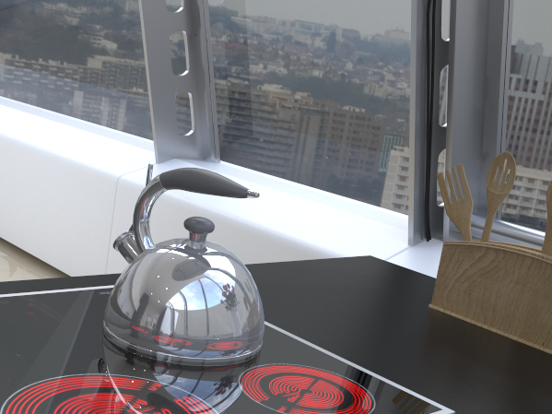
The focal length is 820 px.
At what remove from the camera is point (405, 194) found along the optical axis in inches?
128

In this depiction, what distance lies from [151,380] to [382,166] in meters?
2.45

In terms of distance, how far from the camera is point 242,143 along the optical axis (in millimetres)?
3921

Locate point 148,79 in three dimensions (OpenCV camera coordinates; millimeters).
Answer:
(-591, -591, 3804)

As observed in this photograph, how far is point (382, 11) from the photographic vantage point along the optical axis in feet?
10.1

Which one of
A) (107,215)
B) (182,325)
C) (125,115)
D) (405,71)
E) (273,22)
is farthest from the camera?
(125,115)

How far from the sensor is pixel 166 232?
11.7 ft

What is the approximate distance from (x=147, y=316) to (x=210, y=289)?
9cm

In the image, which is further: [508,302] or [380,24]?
[380,24]

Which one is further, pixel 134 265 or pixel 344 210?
pixel 344 210

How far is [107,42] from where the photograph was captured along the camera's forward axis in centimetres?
455

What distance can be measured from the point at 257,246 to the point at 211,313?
2118mm

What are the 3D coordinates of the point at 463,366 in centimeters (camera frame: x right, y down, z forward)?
(27, 23, 119)

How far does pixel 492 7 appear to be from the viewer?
8.92ft

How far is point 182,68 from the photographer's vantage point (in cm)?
411

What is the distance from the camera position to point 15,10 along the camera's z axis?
5240mm

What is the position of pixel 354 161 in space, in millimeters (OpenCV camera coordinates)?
(327, -188, 3413)

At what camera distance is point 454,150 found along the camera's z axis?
2.78m

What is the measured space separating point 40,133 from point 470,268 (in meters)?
3.62

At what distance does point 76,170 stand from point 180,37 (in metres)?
0.84

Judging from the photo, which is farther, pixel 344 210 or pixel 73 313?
pixel 344 210

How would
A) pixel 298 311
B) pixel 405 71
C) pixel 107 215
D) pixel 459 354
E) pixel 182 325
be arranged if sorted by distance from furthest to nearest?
pixel 107 215 > pixel 405 71 > pixel 298 311 > pixel 459 354 > pixel 182 325

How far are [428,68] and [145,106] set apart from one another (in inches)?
84.4
